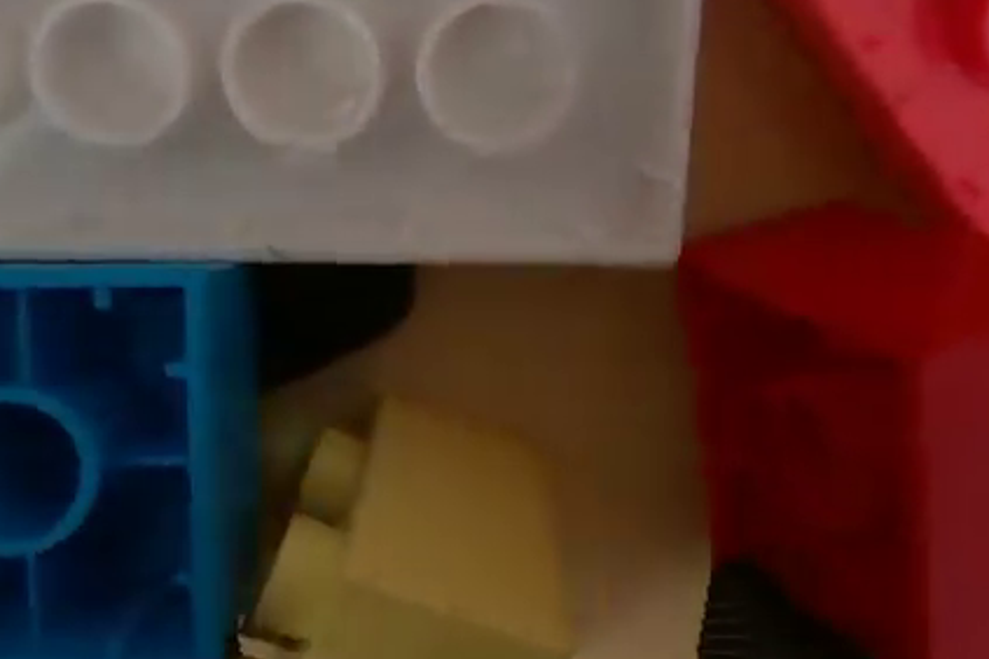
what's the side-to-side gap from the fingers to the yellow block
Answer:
0.4 cm left
